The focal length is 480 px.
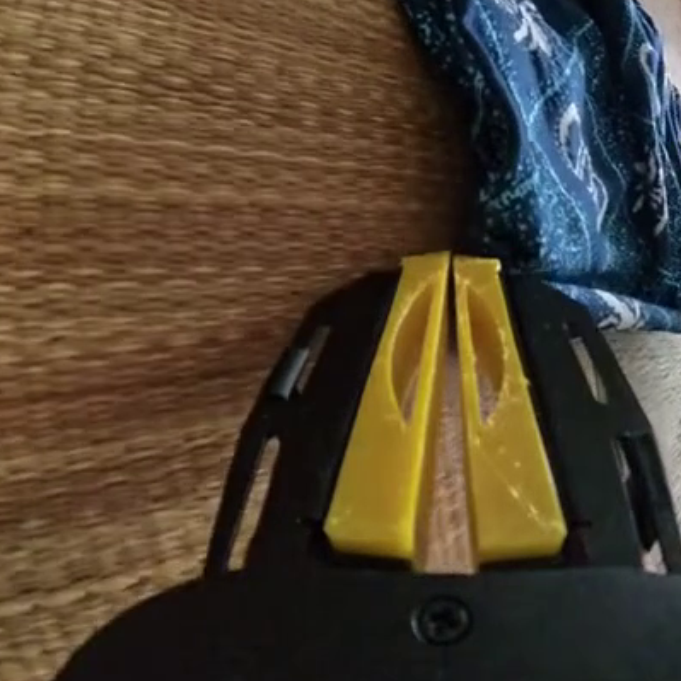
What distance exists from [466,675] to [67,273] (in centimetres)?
11.7

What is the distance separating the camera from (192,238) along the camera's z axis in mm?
131

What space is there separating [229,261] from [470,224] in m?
0.11

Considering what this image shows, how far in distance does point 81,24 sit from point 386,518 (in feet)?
0.46

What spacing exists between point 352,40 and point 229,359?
0.13m

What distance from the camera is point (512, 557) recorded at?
6.3 cm

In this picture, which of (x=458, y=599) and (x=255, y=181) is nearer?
(x=458, y=599)

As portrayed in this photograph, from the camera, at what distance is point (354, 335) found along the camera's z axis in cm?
9.9

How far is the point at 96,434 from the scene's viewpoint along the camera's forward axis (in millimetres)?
116

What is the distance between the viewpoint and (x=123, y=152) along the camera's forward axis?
119mm

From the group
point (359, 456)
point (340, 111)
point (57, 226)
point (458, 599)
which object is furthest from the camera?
point (340, 111)

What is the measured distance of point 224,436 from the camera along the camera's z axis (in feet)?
0.45

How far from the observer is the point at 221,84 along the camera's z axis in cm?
13.3

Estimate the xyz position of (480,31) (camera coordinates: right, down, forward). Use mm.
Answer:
(54, -128, 164)

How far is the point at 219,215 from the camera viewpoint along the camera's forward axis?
0.14m

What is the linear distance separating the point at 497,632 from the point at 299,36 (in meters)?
0.17

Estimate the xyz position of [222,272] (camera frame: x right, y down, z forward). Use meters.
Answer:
(-0.034, -0.019, 0.137)

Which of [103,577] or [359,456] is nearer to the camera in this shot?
[359,456]

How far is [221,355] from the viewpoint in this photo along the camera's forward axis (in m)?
0.14

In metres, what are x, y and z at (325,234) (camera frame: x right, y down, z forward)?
(-0.006, -0.035, 0.157)

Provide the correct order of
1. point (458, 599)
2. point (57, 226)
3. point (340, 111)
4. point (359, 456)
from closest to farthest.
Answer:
point (458, 599) → point (359, 456) → point (57, 226) → point (340, 111)

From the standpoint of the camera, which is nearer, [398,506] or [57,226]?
[398,506]

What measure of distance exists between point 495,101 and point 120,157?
141 millimetres
